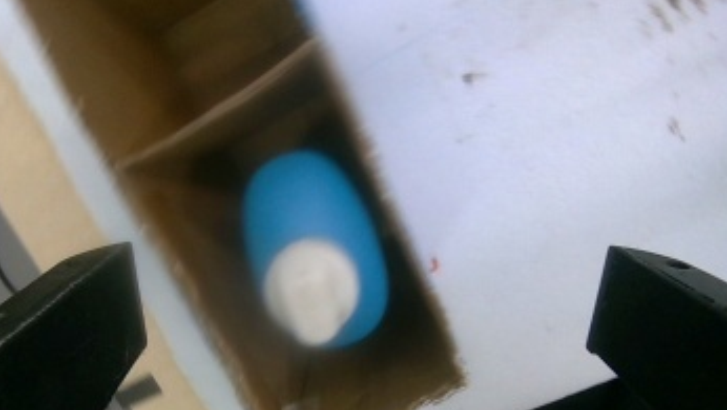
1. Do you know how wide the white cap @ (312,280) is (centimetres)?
3.3 centimetres
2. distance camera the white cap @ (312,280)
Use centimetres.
15.4 centimetres
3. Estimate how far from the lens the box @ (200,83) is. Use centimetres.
32.7 centimetres
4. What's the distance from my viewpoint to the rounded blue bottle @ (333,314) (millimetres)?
155 millimetres
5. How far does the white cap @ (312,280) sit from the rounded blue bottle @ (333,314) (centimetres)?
1.4 centimetres
